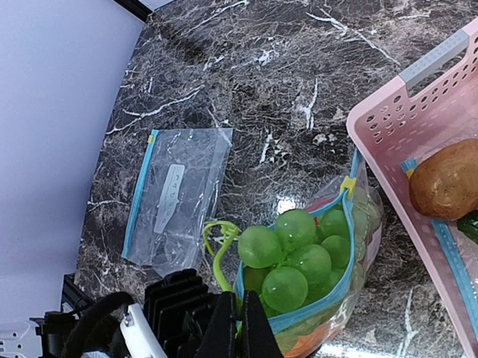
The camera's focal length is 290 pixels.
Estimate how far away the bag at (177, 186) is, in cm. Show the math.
Real size ≈ 22.0 cm
Edge pixels: (155, 270), (193, 129)
Apparent size = sqrt((193 - 155)^2 + (270 - 129)^2) = 146 px
Depth = focal length * real size / apparent size = 290 * 22.0 / 146 = 43.7 cm
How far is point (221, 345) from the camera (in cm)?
6.1
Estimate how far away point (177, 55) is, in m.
0.534
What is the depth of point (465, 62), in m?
0.200
